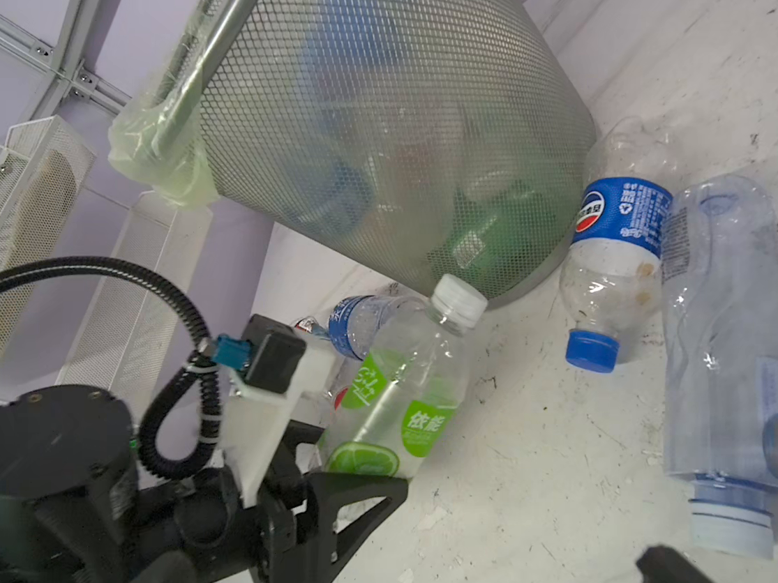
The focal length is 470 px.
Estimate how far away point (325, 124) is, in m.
0.253
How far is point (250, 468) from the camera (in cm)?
25.2
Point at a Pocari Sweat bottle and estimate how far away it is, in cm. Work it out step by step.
Pixel: (728, 374)
Opposite edges: (717, 177), (735, 553)
Span in the image = sqrt((735 - 717)^2 + (553 - 177)^2) = 376 px
Physical span: about 17.9 cm
Depth = focal length * physical span / span in the image = 470 * 17.9 / 376 = 22.4 cm
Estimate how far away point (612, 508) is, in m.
0.287
